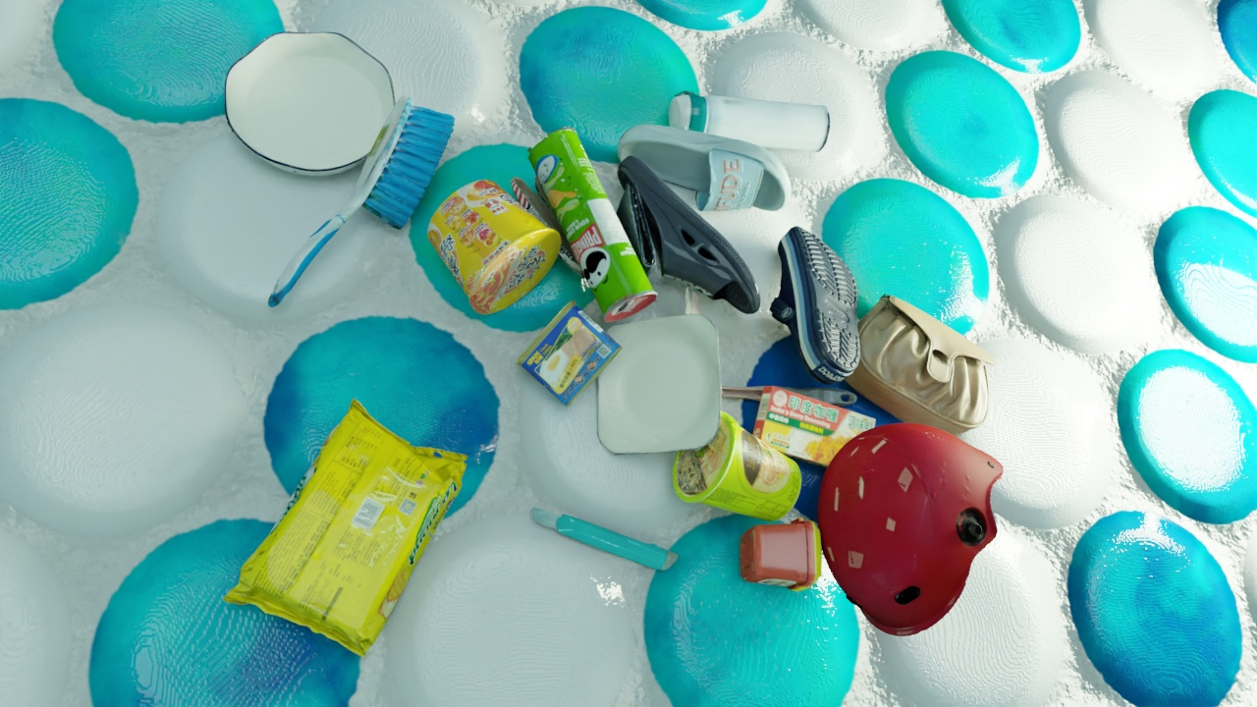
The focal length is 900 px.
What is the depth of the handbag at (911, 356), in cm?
118.5
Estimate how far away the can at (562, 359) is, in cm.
108.1
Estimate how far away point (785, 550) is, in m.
1.017
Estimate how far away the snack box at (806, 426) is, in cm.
113.4
